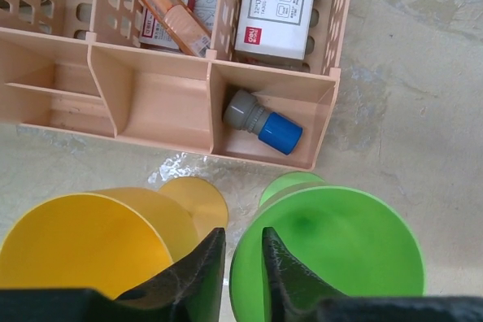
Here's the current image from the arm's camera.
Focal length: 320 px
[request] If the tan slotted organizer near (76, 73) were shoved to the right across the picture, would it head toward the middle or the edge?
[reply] the middle
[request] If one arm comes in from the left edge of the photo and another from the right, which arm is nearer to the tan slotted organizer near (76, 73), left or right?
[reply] left
